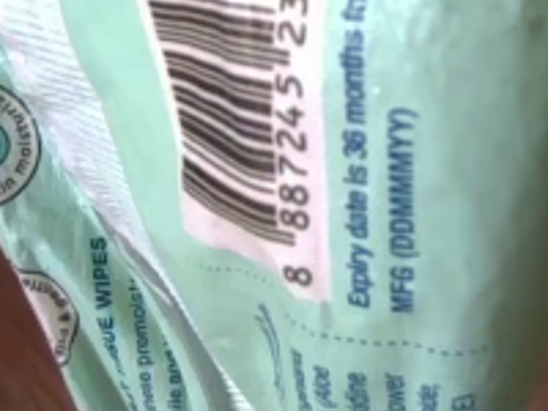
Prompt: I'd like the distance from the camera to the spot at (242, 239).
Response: Roughly 6.9 centimeters

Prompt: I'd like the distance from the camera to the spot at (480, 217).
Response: Roughly 5.7 centimeters

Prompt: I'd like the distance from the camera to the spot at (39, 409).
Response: Roughly 40.9 centimeters

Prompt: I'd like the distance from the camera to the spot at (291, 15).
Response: Roughly 5.7 centimeters

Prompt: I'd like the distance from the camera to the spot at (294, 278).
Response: Roughly 6.5 centimeters

